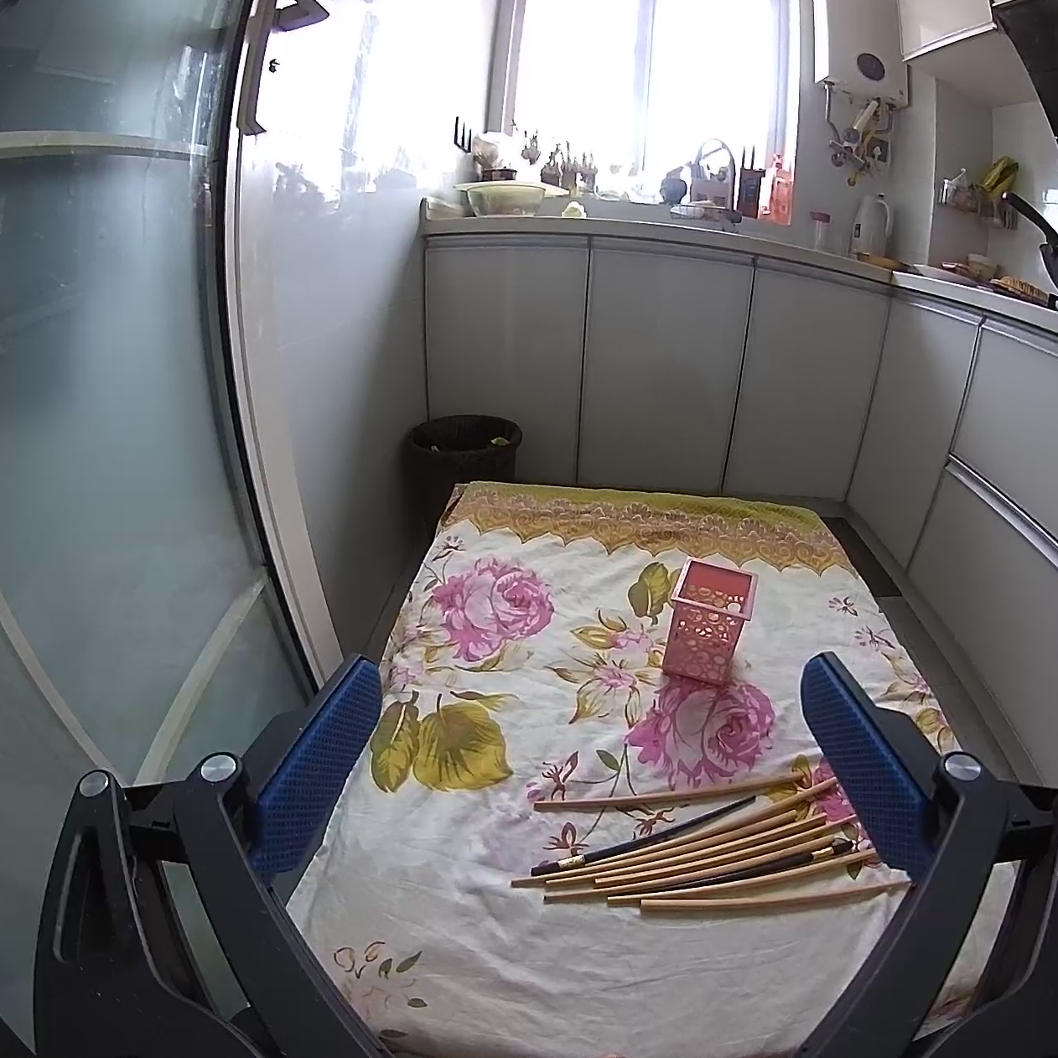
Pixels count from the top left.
> Consider the wooden chopstick located at (x=783, y=780). Is the dark waste bin located at (x=475, y=458) to its right or its left in the image?
left
> Looking at this image, is the dark waste bin located at (x=475, y=458) placed to the right or the left of the pink basket located at (x=689, y=647)?
left
> Which side of the image would the floral cloth located at (x=526, y=685) move toward on its way to the pink basket located at (x=689, y=647), the left or the right?
right
> Is the pink basket located at (x=689, y=647) skinnier than 10 centimeters? True or false?
true
> is the pink basket located at (x=689, y=647) farther from the camera than the dark waste bin located at (x=475, y=458) or closer? one word please
closer
> Which vertical direction in the frame gets the pink basket located at (x=689, y=647) over to the dark waste bin located at (x=475, y=458)?
up
